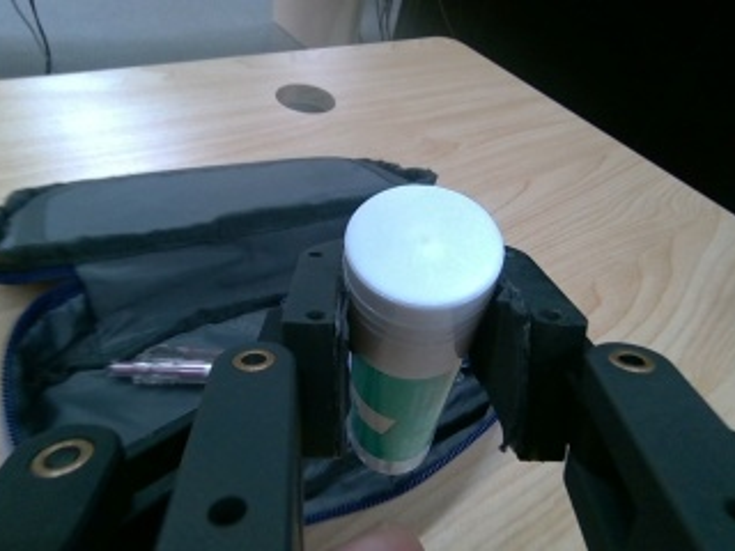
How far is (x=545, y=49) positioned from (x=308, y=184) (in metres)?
0.594

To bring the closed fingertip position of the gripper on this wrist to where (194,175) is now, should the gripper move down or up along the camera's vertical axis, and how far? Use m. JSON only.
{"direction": "up", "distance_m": 0.064}

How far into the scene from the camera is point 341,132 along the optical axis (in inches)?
15.18

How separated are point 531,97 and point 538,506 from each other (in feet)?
1.354

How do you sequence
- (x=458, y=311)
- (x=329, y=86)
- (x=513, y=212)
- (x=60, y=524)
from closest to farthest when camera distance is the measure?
(x=60, y=524)
(x=458, y=311)
(x=513, y=212)
(x=329, y=86)

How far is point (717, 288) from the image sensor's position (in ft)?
1.116

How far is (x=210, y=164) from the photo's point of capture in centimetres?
32.6

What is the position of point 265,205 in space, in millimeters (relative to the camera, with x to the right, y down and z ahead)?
(-47, -32, 228)

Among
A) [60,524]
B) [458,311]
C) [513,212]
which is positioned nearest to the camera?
[60,524]

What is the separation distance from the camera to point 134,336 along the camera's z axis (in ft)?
0.695

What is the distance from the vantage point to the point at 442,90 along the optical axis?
0.472 meters

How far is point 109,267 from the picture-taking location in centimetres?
20.2

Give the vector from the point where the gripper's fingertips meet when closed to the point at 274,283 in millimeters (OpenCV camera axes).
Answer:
(-54, -4, 130)

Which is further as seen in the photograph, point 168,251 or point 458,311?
point 168,251

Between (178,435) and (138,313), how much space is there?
0.160m

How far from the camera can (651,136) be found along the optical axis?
2.036ft

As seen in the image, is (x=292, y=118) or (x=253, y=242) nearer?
(x=253, y=242)

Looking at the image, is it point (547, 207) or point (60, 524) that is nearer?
point (60, 524)

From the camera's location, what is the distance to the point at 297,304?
83 millimetres

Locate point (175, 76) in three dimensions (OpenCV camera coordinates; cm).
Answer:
(-15.4, -15.9, 39.6)

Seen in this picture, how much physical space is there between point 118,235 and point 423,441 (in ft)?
0.474

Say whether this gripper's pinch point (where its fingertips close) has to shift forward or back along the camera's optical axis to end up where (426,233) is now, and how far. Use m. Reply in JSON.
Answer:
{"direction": "back", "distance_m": 0.020}

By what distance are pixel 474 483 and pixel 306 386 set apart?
155 mm

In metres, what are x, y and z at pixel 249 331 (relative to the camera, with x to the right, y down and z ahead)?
(-0.054, 0.026, 0.229)

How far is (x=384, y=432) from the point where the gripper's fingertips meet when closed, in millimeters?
41

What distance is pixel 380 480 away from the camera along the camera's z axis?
16.8cm
